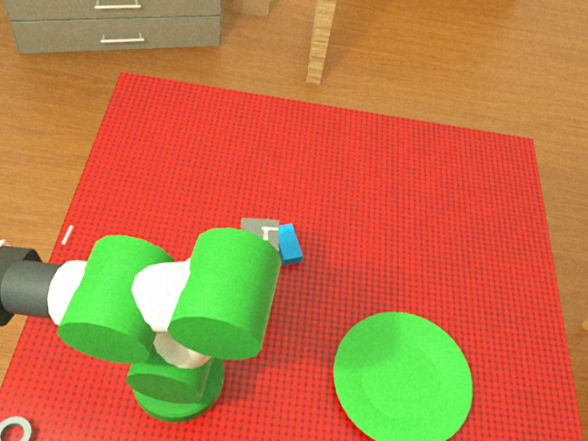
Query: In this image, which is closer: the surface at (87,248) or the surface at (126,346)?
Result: The surface at (126,346).
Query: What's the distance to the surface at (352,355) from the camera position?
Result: 41.1 inches.
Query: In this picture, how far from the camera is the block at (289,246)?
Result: 44.8 inches.
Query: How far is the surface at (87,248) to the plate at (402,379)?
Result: 23.4 inches.
